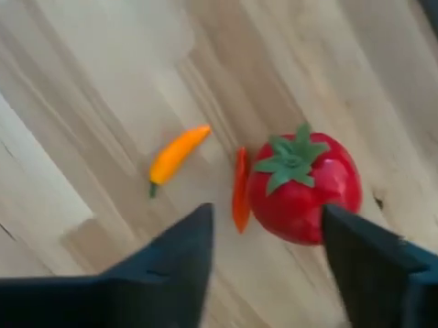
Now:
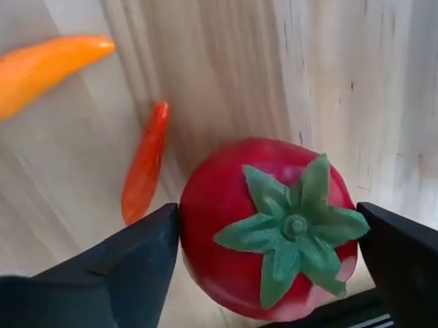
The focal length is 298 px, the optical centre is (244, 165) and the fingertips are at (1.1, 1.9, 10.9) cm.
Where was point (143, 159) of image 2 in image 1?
[239, 185]
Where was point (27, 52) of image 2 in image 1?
[173, 143]
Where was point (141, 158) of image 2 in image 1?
[238, 184]
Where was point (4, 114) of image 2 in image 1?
[168, 176]
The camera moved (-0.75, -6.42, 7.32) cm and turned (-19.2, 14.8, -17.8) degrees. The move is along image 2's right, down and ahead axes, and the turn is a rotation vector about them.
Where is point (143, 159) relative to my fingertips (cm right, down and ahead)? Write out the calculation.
In image 1: (239, 185)
Lens distortion: small
Without the rotation = (239, 185) rotated by (19.2, -14.8, 17.8) degrees = (169, 67)
Disparity in y = 67 - 159 = -92 px
Pixels from centre = 67 - 165 = -98 px
Depth = (focal length × move down - pixels from centre × move ahead) / disparity = (298 × (-6.42) - (-98) × 7.32) / (-92) = (-1913.16 - (-717.36)) / (-92) = -1195.8 / (-92) = 13.0 cm
Right of the camera = (x - centre x) × depth / focal length = (143 - 244) × 13.0 / 298 = -4.4 cm
Down from the camera = (y - centre y) × depth / focal length = (159 - 165) × 13.0 / 298 = -0.3 cm
From the fingertips = (right, down, depth) - fingertips = (-4.4, -0.3, 13.0) - (1.1, 1.9, 10.9) = (-5.5, -2.2, 2.1) cm
Between the fingers? no
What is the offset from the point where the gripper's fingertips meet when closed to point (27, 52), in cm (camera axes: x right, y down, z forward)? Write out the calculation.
In image 1: (173, 143)
Lens distortion: small
Without the rotation = (173, 143) rotated by (19.2, -14.8, 17.8) degrees = (102, -11)
Disparity in x = 102 - 27 = 75 px
Pixels from centre = 102 - 244 = -142 px
Depth = (focal length × move right - pixels from centre × move ahead) / disparity = (298 × (-0.75) - (-142) × 7.32) / 75 = (-223.5 - (-1039.44)) / 75 = 815.94 / 75 = 10.9 cm
Right of the camera = (x - centre x) × depth / focal length = (27 - 244) × 10.9 / 298 = -7.9 cm
Down from the camera = (y - centre y) × depth / focal length = (52 - 165) × 10.9 / 298 = -4.1 cm
From the fingertips = (right, down, depth) - fingertips = (-7.9, -4.1, 10.9) - (1.1, 1.9, 10.9) = (-9.0, -6.0, 0.0) cm
Between the fingers? no
